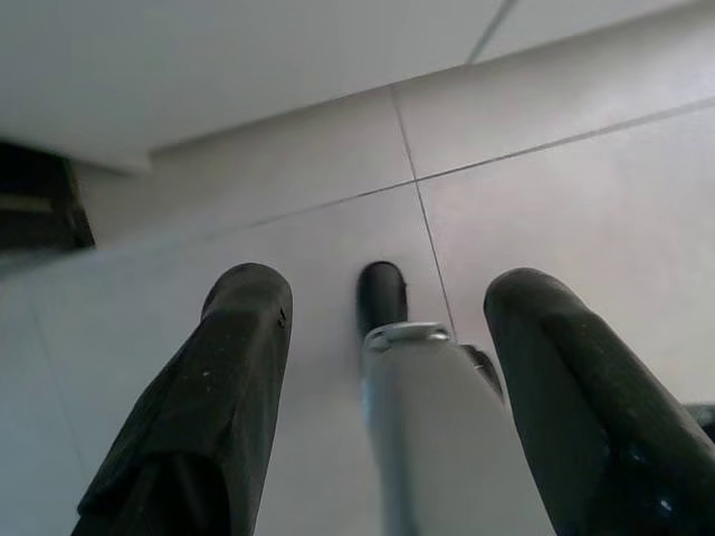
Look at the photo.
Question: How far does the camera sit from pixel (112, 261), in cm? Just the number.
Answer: 62.6

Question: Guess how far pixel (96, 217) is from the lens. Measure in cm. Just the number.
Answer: 62.5

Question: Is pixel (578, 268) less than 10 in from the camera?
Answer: no

